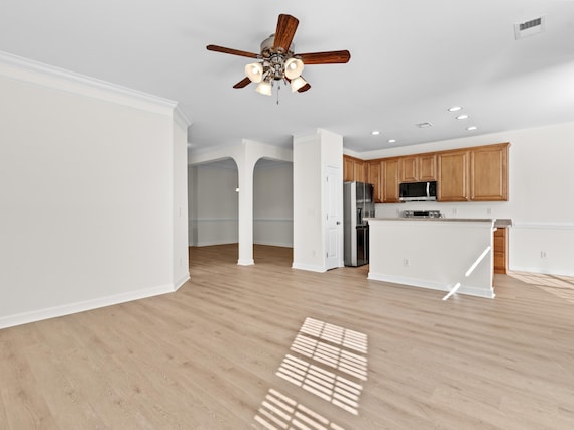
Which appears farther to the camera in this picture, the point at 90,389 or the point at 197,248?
the point at 197,248

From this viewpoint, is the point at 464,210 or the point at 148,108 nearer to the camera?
the point at 148,108

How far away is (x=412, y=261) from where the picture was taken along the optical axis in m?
4.64

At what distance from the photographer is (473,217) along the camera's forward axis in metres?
6.24

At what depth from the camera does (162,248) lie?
405 cm

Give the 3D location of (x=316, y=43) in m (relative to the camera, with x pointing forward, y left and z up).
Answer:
(2.72, -0.26, 1.58)

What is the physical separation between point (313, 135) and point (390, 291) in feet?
10.4

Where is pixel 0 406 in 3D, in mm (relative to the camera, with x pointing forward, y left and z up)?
(1672, 1708, -1141)

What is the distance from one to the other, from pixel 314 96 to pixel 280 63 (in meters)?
1.36

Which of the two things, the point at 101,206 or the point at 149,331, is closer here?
the point at 149,331

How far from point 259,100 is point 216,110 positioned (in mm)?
779

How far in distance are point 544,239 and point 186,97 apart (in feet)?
21.5

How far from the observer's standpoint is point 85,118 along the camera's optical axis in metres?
3.34

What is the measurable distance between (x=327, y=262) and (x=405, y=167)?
298 centimetres

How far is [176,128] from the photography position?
4.34 metres

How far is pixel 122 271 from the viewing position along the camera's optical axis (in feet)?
11.9

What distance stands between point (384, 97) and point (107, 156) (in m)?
3.68

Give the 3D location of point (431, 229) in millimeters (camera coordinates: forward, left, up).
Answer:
(4455, -2118, -208)

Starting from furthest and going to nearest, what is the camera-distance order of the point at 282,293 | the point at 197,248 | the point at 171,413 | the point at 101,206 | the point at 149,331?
the point at 197,248 → the point at 282,293 → the point at 101,206 → the point at 149,331 → the point at 171,413

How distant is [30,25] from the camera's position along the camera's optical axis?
2.34 meters

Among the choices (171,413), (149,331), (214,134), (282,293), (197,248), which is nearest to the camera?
(171,413)

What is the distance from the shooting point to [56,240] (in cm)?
312

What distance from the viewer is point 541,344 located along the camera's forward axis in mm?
2589
